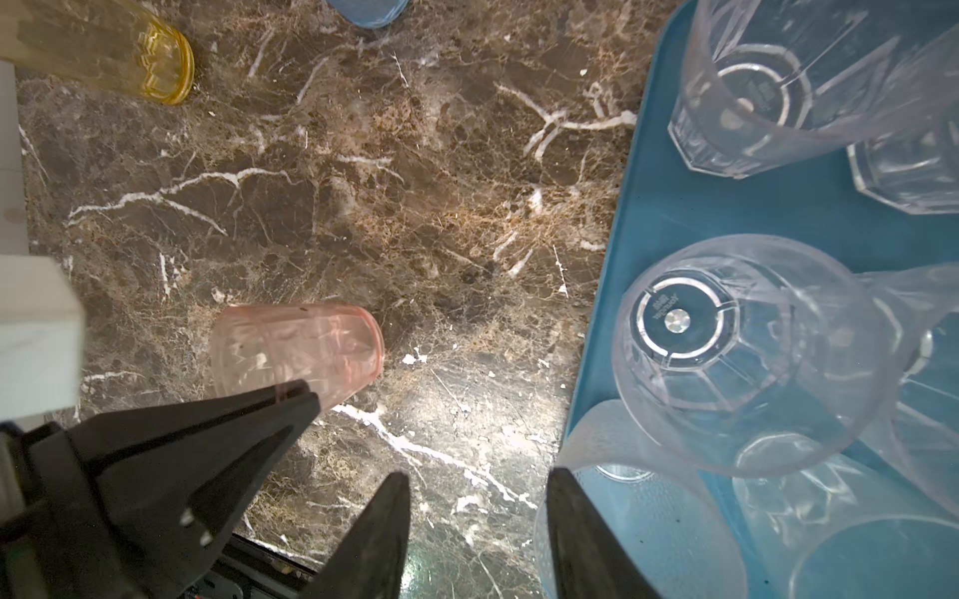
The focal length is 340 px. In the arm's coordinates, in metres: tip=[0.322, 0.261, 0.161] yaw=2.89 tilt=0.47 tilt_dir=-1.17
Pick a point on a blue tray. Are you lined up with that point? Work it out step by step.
Blue tray: pixel (800, 200)
Going straight down, the gripper lands at: (541, 354)
Offset right in the image: about 0.137 m
Offset up in the image: about 0.093 m
Image right, in the arm's axes = (cos(yaw), sin(yaw)) = (cos(2.89), sin(2.89)) = (-0.969, 0.249)
Image up, in the arm's axes = (-sin(yaw), cos(yaw)) = (-0.249, -0.969)
Move = offset right * image right + offset up * image up = 0.137 * (-0.969, 0.249) + 0.093 * (-0.249, -0.969) = (-0.156, -0.056) m
Goal = tip + move = (0.322, 0.261) + (-0.156, -0.056) = (0.166, 0.205) m
Length of the move = sqrt((-0.156)^2 + (-0.056)^2) = 0.166 m
Lined up (within 0.02 m)? 0.166 >= 0.02, so no
